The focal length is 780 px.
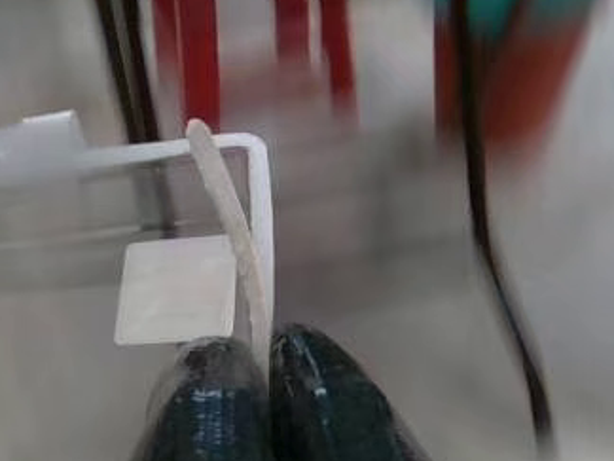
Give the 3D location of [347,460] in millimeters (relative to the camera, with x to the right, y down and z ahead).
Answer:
(4, 20, 67)

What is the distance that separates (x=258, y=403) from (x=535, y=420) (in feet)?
3.058

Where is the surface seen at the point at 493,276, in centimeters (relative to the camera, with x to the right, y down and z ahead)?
(22.6, 5.8, 99.2)

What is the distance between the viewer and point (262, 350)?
97 millimetres

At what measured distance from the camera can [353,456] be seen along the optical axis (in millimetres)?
67

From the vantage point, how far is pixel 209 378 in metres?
0.075

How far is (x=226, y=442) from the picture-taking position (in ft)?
0.216

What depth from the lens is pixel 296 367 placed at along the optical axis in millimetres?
80

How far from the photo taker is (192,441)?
2.57 inches

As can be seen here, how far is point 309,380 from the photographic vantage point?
0.254 feet

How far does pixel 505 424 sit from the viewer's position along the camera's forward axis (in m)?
0.938

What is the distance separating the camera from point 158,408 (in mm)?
77

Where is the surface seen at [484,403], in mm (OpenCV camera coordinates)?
(211, 208, 953)
